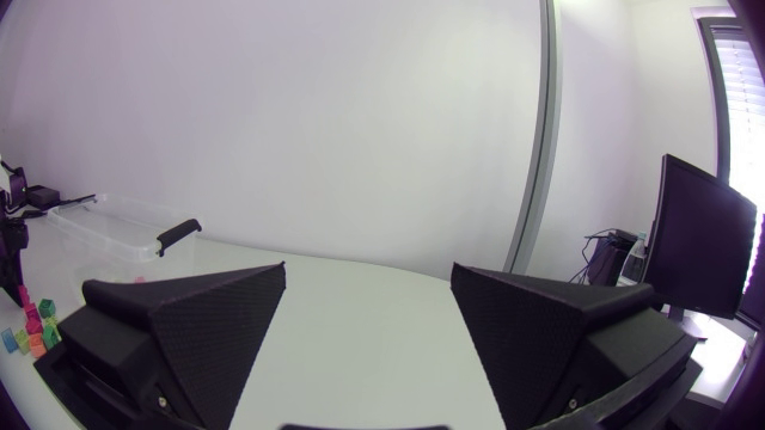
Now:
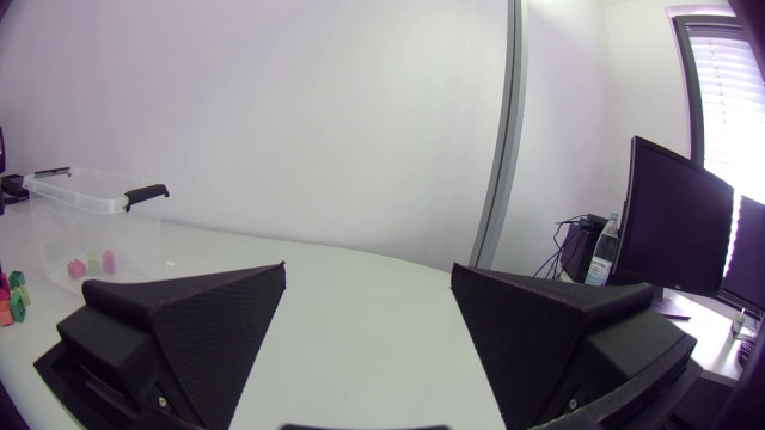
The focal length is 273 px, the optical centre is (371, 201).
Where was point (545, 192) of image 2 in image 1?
[576, 203]
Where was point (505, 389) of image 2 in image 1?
on the gripper
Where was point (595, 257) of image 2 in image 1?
[622, 277]
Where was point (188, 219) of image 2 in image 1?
[217, 232]
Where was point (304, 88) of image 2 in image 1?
[334, 101]
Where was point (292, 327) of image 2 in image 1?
[324, 355]
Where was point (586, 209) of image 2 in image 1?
[614, 223]
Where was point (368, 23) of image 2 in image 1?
[398, 30]
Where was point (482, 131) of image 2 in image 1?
[515, 143]
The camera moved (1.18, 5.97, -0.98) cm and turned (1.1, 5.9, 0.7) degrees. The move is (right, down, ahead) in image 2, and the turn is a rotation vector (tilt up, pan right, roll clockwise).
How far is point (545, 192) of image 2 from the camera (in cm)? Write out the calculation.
Match in image 1: (576, 203)
Lens distortion: too large to triangulate
Estimated depth ≈ 109.8 cm
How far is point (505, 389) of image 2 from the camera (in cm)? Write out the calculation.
Match in image 1: it moves with the camera, so can't triangulate
Estimated depth ≈ 5.9 cm
